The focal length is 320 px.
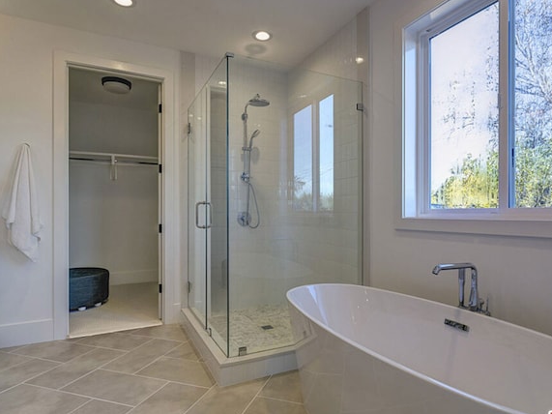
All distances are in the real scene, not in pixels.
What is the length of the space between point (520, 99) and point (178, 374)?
8.87 feet

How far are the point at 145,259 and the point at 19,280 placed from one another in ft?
7.91

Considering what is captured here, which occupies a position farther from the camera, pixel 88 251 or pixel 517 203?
pixel 88 251

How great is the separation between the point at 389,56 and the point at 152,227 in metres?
4.28

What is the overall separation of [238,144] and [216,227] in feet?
2.37

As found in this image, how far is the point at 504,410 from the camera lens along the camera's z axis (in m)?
0.78

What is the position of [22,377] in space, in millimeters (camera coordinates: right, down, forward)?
(-1701, 1151, 2188)

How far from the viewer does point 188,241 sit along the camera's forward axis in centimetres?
335

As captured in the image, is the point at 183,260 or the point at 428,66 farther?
the point at 183,260

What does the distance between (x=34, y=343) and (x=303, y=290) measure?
241 centimetres

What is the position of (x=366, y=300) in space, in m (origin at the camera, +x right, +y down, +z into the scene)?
(0.60, 0.62, 2.07)

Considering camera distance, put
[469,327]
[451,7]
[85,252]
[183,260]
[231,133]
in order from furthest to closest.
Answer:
[85,252] > [183,260] > [231,133] > [451,7] > [469,327]

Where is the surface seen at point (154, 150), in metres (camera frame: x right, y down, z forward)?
(-1.97, -0.91, 5.29)

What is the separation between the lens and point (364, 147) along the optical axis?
2.61 meters

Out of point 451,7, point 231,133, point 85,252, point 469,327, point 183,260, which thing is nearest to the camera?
point 469,327

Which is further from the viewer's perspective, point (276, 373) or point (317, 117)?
point (317, 117)

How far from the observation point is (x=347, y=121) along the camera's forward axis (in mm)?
2765

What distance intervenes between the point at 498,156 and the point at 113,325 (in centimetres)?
350

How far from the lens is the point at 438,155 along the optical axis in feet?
7.19

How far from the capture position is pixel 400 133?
2.27 metres

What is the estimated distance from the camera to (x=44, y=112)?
287cm

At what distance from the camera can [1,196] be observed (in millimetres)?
2727

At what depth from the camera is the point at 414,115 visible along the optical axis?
7.50 ft
